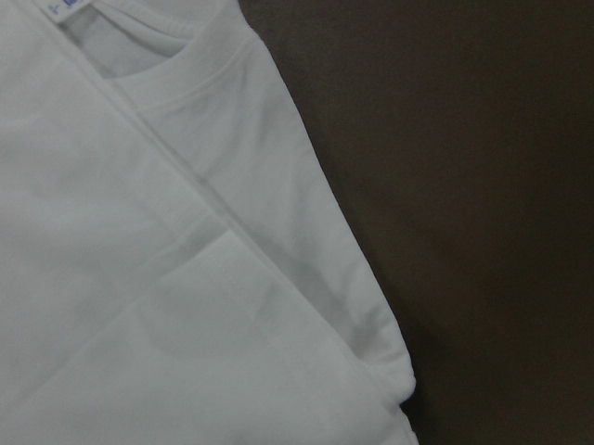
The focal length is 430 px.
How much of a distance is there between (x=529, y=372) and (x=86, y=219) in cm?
22.0

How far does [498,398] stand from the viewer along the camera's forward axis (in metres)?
0.18

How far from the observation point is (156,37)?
220 millimetres

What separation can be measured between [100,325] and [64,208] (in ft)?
0.21

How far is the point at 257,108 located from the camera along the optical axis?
21.3cm

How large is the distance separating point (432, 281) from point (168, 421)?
13.6 cm

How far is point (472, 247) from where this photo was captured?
188mm

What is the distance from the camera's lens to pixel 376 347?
187mm

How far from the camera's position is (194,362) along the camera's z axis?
0.20m

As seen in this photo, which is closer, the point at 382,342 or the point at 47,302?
the point at 382,342

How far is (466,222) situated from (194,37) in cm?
16.0

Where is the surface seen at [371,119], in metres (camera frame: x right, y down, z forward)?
(0.035, -0.048, 0.203)

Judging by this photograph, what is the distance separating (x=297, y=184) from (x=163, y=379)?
4.37 inches

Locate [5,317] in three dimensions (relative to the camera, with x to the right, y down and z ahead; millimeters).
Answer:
(-152, 50, 222)

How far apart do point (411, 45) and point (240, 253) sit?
5.04 inches

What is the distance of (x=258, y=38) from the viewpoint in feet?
0.71

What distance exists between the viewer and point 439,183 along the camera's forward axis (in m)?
0.19

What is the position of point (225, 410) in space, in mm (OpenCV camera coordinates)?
(-32, 84, 191)

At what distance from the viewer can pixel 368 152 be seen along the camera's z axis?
0.20m

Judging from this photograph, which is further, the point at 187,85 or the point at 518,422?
the point at 187,85

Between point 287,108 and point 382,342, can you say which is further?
point 287,108
